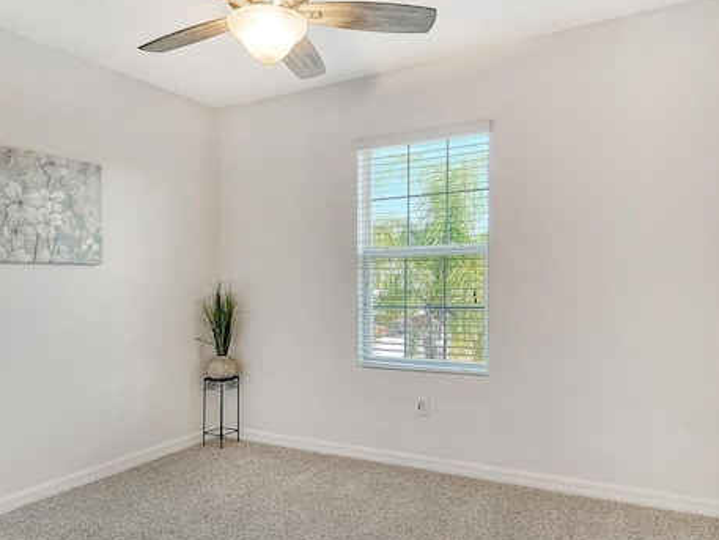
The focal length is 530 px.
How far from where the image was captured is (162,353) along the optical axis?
351 centimetres

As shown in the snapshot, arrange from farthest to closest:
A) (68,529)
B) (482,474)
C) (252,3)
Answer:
(482,474)
(68,529)
(252,3)

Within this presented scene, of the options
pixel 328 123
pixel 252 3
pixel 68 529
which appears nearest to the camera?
pixel 252 3

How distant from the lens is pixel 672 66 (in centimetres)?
261

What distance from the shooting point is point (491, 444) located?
2.97 meters

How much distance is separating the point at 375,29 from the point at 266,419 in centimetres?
269

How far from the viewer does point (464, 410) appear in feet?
10.0

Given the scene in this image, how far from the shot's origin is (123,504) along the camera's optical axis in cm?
264

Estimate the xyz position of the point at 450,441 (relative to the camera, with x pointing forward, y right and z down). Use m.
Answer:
(3.09, 0.54, 1.02)

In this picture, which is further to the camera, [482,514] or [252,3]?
[482,514]

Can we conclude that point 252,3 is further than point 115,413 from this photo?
No

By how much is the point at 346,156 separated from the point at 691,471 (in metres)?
2.58

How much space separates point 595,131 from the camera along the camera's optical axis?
276cm

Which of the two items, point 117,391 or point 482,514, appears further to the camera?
point 117,391

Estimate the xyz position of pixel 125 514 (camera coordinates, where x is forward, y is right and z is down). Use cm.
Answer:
(253, -116, 120)

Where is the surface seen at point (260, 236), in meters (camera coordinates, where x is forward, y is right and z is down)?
(3.78, -0.71, -0.23)

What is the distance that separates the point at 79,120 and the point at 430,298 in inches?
90.5

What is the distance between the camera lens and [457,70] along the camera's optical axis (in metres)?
3.14

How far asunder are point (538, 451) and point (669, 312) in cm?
98

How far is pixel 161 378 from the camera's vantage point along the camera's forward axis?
350cm

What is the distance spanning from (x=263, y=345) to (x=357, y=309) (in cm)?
80

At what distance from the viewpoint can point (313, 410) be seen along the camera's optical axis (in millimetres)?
3543

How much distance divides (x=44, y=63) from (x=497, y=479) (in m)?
3.37
